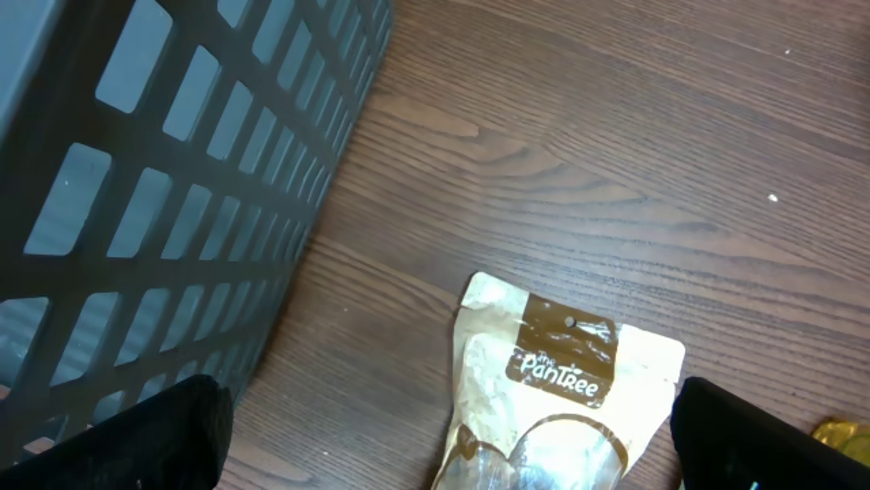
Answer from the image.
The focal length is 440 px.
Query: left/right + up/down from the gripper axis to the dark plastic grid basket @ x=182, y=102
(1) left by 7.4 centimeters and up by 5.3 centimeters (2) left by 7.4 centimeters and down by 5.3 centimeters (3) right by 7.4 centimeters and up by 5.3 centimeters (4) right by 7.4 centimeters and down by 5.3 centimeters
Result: (1) left by 7.4 centimeters and up by 5.3 centimeters
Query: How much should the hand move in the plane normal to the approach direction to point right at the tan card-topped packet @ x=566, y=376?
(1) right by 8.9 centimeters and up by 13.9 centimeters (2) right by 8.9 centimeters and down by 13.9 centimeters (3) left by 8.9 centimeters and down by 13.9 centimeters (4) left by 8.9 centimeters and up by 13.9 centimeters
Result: (2) right by 8.9 centimeters and down by 13.9 centimeters
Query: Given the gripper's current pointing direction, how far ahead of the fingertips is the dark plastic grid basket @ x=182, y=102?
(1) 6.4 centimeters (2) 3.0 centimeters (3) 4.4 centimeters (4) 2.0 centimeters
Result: (1) 6.4 centimeters
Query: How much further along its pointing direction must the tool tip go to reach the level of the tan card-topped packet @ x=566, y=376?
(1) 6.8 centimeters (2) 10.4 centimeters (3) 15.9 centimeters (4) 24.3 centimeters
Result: (3) 15.9 centimeters
